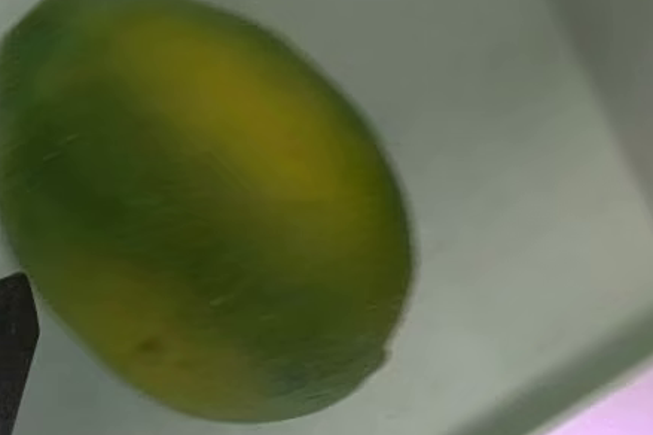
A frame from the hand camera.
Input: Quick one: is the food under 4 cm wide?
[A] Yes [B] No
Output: B
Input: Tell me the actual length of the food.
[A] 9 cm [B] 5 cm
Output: A
